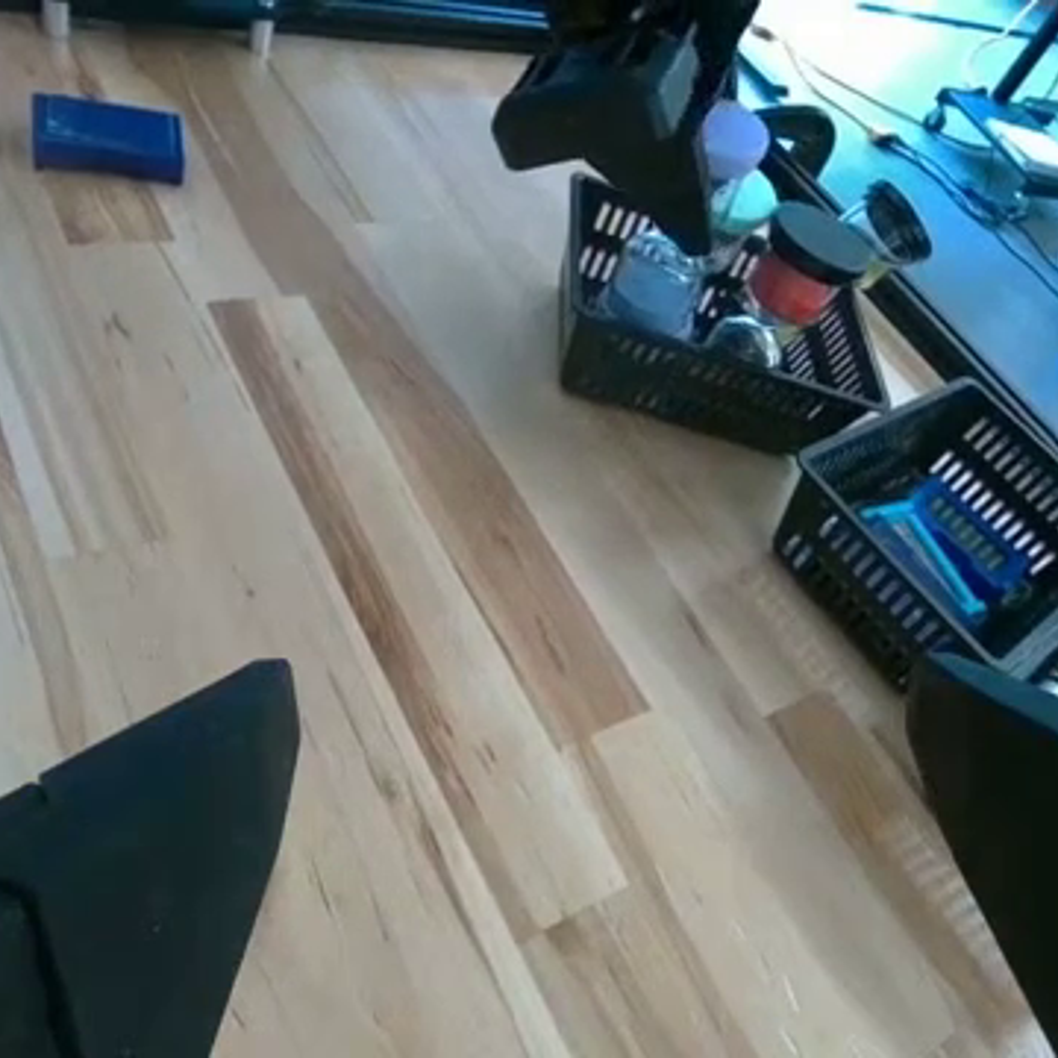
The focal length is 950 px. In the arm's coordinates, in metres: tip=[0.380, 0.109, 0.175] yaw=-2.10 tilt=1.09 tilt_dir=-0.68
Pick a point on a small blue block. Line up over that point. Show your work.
Small blue block: pixel (98, 136)
Where the gripper would land: (365, 1051)
Error right in the image ~ -0.164 m
Error up in the image ~ 0.341 m
Image right, in the arm's axes = (cos(yaw), sin(yaw)) = (cos(-2.10), sin(-2.10)) = (-0.505, -0.863)
Image up, in the arm's axes = (-sin(yaw), cos(yaw)) = (0.863, -0.505)
Move = error right * image right + error up * image up = -0.164 * (-0.505, -0.863) + 0.341 * (0.863, -0.505) = (0.377, -0.031) m
Goal = tip + move = (0.380, 0.109) + (0.377, -0.031) = (0.757, 0.078) m
Distance to move = sqrt(0.377**2 + (-0.031)**2) = 0.378 m
Already lined up (within 0.02 m)? 0.378 >= 0.02, so no
